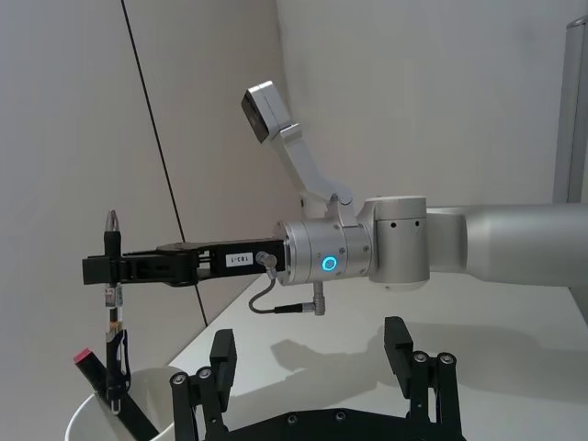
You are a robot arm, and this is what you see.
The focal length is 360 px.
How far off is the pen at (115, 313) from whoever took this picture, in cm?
26.4 cm
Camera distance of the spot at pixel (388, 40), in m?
0.700 m
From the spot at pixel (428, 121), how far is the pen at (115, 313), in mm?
658 mm
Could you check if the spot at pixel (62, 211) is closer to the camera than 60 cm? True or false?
True
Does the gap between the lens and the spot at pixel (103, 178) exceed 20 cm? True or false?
True
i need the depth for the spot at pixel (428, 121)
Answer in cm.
72.0 cm
